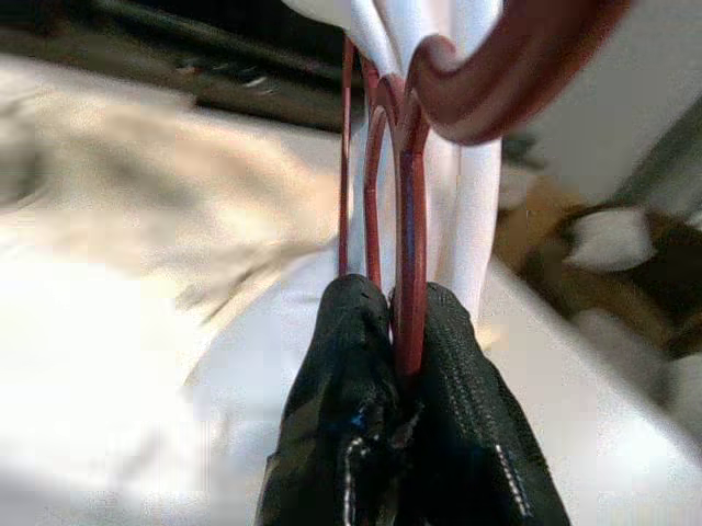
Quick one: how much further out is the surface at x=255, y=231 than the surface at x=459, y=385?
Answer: ~12.0 inches.
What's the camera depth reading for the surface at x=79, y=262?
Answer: ~10.7 inches.
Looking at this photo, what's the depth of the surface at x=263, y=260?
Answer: ~14.0 inches.
